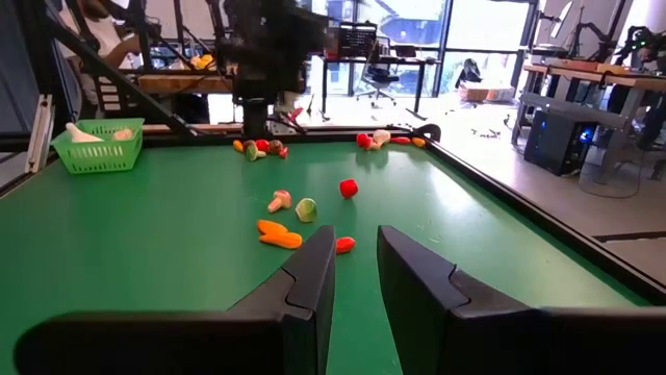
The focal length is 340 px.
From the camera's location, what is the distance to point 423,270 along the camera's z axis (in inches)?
2.90

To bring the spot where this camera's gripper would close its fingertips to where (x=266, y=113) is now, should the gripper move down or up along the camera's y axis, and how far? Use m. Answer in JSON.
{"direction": "up", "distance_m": 0.171}

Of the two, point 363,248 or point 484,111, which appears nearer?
point 363,248

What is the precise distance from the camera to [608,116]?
2.553m

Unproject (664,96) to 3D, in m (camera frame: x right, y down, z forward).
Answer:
(2.686, -0.729, 2.705)

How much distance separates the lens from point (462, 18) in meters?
3.716

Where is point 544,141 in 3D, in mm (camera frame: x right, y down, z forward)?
(1828, -391, 2874)

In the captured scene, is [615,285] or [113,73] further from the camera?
[113,73]

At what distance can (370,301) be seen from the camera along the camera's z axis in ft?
1.017

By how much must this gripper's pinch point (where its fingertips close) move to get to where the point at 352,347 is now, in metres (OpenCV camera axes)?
(0.006, 0.109, 0.158)

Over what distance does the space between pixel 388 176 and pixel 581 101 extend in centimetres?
321.6

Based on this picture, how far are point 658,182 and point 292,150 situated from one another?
3.212 metres

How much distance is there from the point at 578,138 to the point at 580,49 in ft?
2.841

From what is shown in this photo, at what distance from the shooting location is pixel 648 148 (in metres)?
2.836

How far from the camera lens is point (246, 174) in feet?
1.937

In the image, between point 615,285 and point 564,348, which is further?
point 615,285

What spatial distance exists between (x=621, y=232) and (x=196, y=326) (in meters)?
2.518

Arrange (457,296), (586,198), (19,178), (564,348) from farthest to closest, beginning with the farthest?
(586,198)
(19,178)
(457,296)
(564,348)

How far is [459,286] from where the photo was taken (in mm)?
66

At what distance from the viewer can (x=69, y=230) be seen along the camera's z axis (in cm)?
41.6

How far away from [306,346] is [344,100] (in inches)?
146.58

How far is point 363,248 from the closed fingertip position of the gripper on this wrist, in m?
0.290

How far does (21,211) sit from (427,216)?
21.61 inches

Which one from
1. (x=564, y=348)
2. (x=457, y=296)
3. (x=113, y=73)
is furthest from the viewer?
(x=113, y=73)

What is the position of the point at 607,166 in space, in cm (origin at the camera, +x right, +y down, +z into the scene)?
(216.5, -16.2, 262.5)

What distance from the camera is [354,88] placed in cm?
360.4

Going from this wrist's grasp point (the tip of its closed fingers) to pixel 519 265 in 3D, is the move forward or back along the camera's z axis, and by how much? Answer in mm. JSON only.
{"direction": "forward", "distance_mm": 250}
